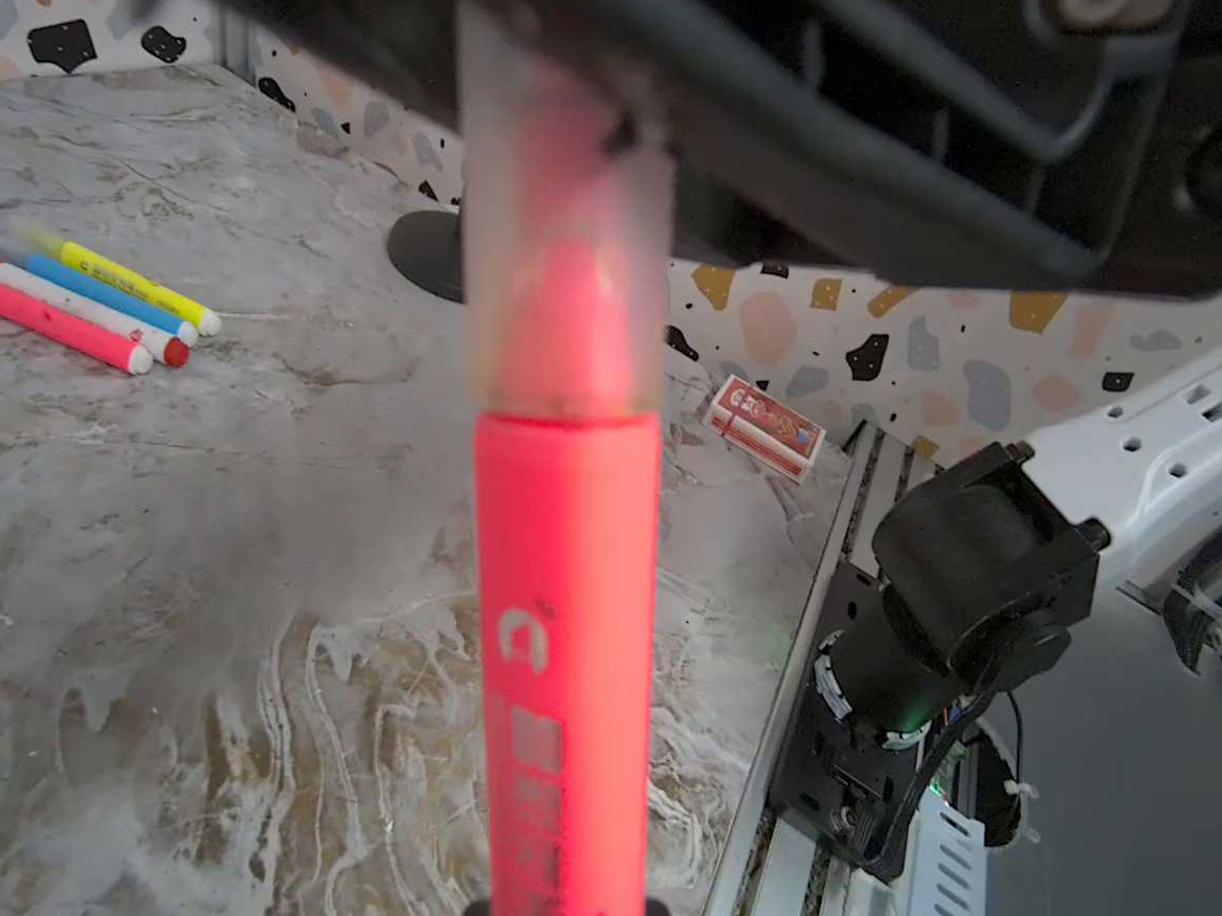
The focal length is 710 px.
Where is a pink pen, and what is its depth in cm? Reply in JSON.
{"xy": [557, 760], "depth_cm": 5.4}
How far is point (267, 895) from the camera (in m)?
0.255
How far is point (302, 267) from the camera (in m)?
0.515
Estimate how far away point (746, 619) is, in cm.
43.3
